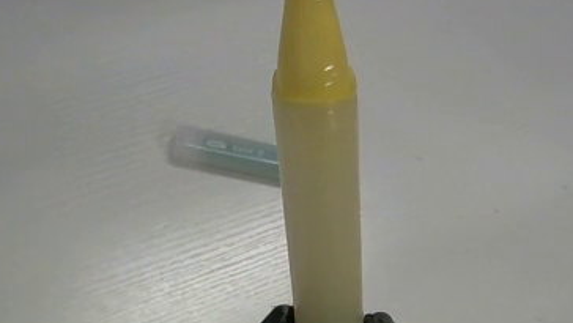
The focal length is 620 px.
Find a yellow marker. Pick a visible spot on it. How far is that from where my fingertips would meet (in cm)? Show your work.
Where the fingertips would meet: at (333, 322), depth ≈ 14.9 cm
Yellow marker: at (315, 81), depth ≈ 9.9 cm
Forward = object depth - fingertip depth = 9.9 - 14.9 = -5.0 cm
Right of the fingertips ≈ -0.1 cm
Down from the fingertips ≈ -4.4 cm
Total distance = √(forward² + right² + down²) = √((-5.0)² + (-0.1)² + (-4.4)²) = 6.7 cm
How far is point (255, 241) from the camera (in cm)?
40.6
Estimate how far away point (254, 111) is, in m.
0.443
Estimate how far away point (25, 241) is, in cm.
35.3
